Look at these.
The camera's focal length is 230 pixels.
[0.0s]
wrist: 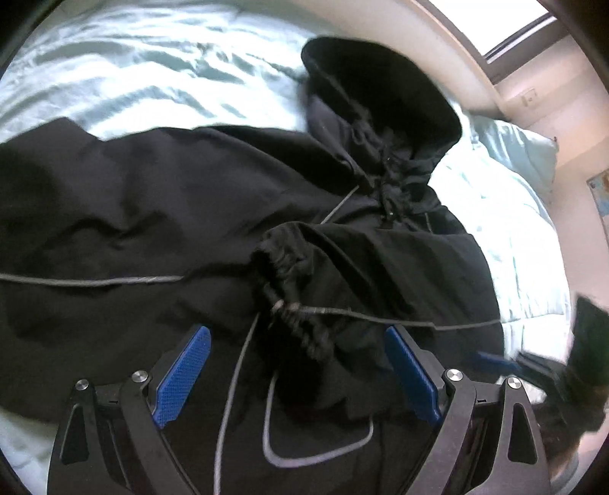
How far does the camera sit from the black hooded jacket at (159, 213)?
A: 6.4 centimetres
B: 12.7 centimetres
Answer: B: 12.7 centimetres
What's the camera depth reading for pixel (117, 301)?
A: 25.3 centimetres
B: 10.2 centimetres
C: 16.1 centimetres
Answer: B: 10.2 centimetres
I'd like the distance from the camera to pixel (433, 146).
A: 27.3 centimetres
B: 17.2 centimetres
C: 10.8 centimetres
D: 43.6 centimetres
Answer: A: 27.3 centimetres
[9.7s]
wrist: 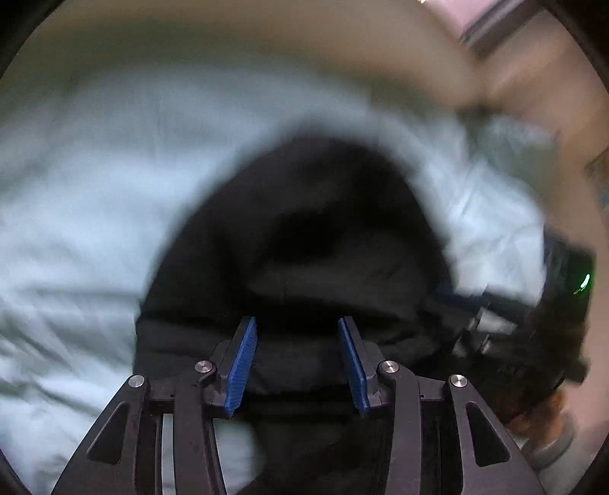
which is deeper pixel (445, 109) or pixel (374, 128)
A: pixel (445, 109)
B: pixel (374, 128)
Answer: A: pixel (445, 109)
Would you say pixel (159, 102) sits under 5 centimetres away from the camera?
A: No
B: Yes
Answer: A: No
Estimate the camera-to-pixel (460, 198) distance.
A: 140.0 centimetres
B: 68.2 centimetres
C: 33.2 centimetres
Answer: C: 33.2 centimetres
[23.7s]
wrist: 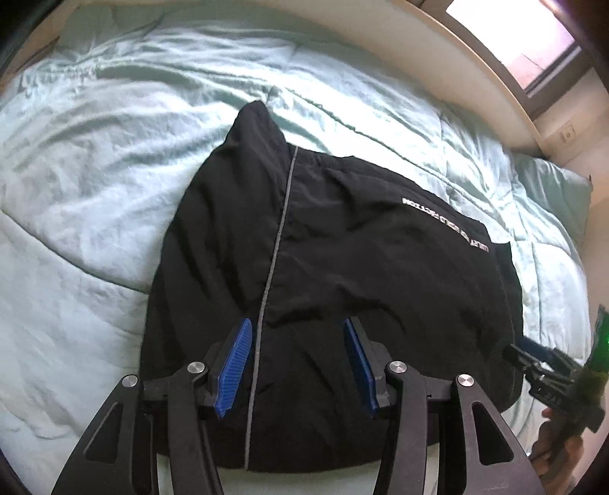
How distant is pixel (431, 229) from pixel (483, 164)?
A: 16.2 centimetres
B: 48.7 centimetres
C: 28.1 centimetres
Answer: B: 48.7 centimetres
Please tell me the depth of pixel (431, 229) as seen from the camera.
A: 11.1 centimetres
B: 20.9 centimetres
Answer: B: 20.9 centimetres
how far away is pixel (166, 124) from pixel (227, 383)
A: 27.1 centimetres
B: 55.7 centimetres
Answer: A: 27.1 centimetres
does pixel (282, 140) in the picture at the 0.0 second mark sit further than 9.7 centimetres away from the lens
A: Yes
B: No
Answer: A: Yes
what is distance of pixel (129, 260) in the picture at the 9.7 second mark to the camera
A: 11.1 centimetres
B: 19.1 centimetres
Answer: A: 11.1 centimetres
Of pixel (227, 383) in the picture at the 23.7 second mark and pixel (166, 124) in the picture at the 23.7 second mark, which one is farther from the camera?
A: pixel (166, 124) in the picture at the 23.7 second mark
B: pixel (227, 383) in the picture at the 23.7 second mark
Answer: A: pixel (166, 124) in the picture at the 23.7 second mark
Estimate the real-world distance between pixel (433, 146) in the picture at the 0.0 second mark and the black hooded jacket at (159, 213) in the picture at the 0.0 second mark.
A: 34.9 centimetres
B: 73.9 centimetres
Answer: A: 34.9 centimetres
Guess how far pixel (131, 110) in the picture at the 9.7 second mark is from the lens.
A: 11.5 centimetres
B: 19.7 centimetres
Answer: A: 11.5 centimetres
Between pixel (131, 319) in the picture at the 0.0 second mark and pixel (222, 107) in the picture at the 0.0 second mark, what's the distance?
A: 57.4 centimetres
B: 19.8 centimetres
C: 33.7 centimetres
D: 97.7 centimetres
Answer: B: 19.8 centimetres
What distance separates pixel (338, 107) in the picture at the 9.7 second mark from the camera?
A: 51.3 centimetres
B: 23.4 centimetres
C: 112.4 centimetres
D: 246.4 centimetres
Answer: B: 23.4 centimetres
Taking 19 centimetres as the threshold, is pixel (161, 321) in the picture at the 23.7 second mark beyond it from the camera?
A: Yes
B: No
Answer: B: No
